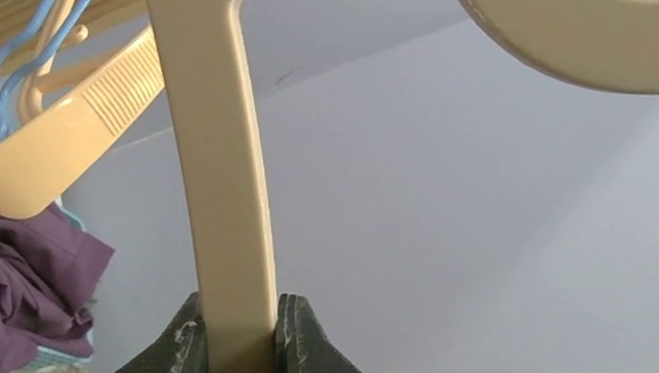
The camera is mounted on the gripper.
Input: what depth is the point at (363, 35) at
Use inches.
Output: 33.9
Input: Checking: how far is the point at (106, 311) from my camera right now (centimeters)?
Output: 89.4
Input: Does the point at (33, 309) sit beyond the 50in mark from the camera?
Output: No.
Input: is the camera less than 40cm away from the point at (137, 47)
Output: Yes.
